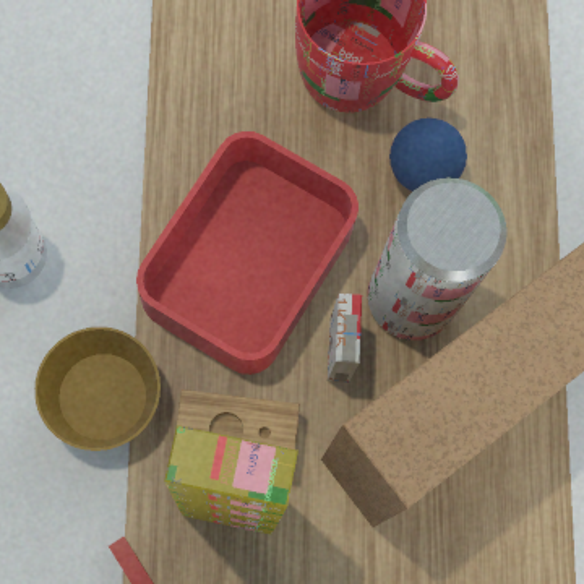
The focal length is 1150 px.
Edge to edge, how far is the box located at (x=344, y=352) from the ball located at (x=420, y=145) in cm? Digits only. 8.2
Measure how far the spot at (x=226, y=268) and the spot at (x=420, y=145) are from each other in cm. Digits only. 13.4
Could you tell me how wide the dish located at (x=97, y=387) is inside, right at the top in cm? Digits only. 6.7
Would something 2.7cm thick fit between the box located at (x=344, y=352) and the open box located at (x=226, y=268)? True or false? False
